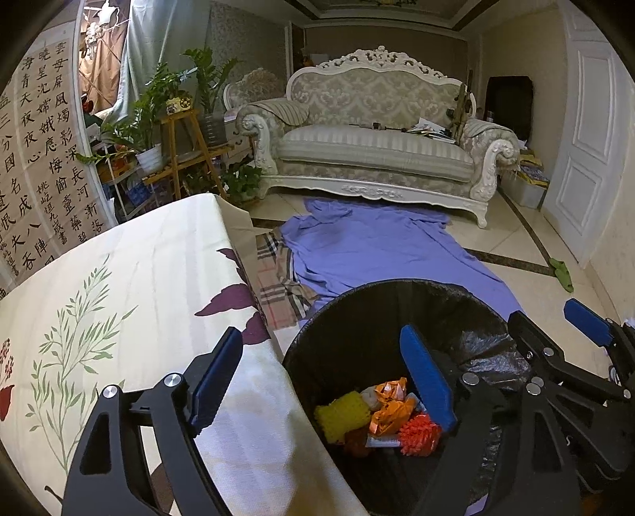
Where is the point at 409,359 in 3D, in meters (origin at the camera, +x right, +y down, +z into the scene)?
(0.039, 0.041, 0.097)

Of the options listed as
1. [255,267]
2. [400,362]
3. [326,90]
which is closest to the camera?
[400,362]

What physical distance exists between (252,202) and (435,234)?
3.923 ft

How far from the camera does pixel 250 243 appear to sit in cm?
48.0

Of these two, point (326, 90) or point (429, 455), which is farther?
point (326, 90)

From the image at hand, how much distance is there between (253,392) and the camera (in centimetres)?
12.7

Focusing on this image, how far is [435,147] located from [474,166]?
28.0cm

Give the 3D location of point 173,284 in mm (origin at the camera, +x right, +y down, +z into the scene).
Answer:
(-136, 17, 195)

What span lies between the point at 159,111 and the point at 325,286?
49.87 inches

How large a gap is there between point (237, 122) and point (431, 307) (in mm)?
1691

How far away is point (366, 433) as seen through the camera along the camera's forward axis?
0.257 m

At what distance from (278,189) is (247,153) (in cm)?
119.5

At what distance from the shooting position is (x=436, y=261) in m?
1.129

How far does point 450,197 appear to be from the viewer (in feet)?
4.408

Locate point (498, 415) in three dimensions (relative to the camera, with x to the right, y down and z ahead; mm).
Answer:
(56, 47, 50)

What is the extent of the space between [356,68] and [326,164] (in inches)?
43.23

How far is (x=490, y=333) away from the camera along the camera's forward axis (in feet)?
0.780

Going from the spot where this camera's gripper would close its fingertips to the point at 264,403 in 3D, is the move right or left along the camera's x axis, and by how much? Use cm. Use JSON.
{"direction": "left", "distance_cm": 3.2}

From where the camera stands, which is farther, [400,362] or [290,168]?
[290,168]

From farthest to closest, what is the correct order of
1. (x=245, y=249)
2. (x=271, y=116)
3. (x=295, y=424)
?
(x=271, y=116) → (x=245, y=249) → (x=295, y=424)

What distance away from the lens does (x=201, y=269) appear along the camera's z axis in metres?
0.210

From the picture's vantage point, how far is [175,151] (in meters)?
0.978

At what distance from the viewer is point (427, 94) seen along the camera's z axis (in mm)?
1454

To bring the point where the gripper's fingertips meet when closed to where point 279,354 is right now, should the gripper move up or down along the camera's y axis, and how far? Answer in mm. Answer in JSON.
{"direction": "down", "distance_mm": 27}

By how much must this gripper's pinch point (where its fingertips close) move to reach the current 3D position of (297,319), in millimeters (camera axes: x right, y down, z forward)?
(-87, 166, 780)

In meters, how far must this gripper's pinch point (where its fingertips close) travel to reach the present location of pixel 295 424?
0.056

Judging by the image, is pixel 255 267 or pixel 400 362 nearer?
pixel 400 362
